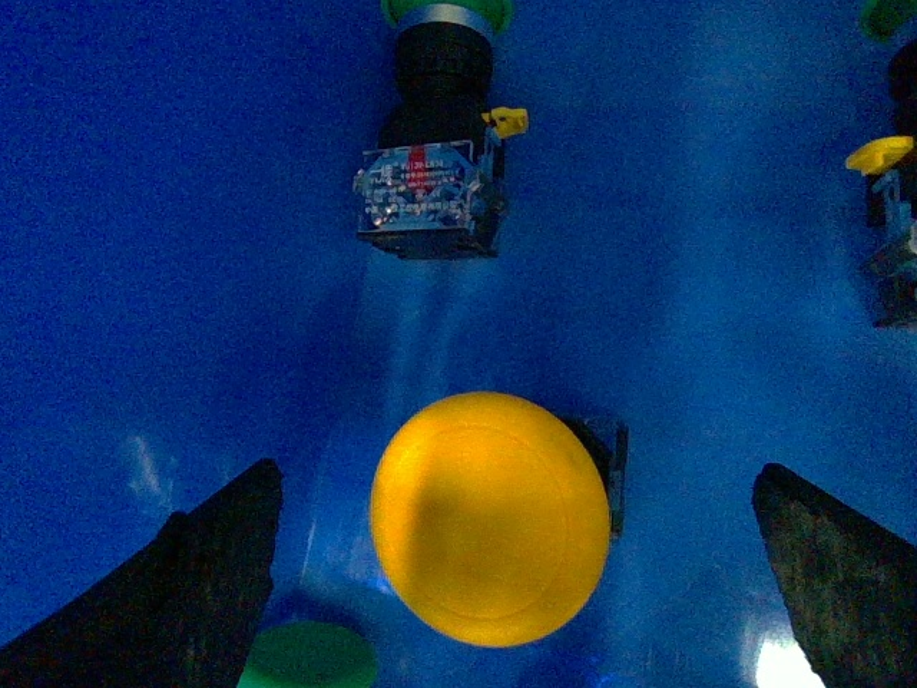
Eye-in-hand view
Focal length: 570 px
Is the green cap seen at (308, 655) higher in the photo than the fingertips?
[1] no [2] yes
[1]

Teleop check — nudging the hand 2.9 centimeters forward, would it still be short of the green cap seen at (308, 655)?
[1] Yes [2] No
[2]

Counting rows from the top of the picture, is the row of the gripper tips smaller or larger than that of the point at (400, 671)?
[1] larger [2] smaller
[2]

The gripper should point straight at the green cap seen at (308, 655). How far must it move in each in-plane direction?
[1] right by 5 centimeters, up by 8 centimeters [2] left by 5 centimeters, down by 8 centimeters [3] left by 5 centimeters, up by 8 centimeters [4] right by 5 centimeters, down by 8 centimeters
[2]

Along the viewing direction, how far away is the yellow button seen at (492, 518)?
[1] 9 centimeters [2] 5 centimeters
[1]

